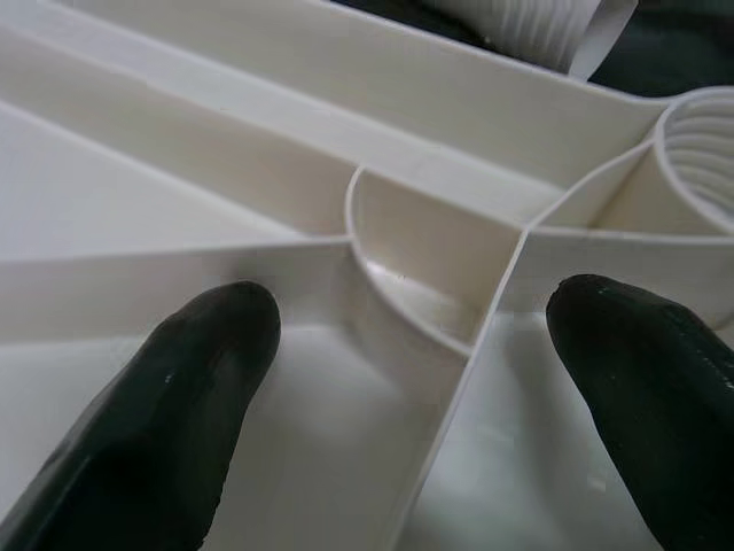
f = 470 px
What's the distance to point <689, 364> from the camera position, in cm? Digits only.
6.3
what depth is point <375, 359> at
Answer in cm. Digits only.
10.8
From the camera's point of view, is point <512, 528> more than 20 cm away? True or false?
False
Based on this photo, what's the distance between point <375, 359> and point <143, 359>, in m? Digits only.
0.056
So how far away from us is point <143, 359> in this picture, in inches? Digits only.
2.5
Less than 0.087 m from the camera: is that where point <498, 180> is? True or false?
False
